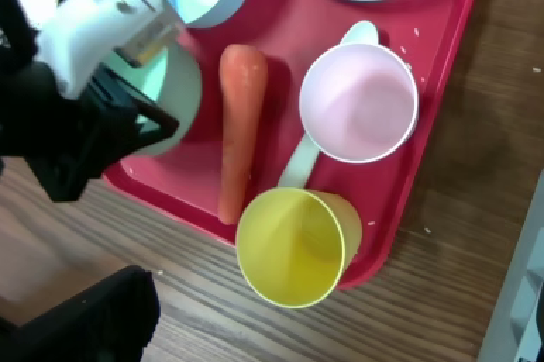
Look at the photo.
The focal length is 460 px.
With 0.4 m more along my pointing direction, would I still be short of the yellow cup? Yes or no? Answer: No.
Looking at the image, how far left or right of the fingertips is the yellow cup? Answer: Left 0.033 m.
